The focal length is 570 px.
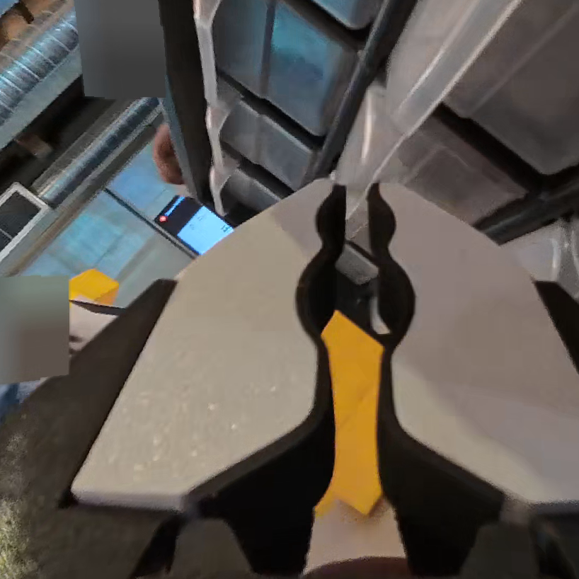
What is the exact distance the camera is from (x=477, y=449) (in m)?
0.07

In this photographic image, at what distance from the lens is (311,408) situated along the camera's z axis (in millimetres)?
75

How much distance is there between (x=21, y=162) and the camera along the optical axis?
4.88m

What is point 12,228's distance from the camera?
182.00 inches

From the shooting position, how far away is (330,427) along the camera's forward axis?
0.262 feet

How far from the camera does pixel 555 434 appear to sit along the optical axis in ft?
0.23

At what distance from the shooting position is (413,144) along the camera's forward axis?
12.2 cm

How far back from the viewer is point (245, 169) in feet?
0.75

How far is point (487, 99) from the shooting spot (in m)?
0.09
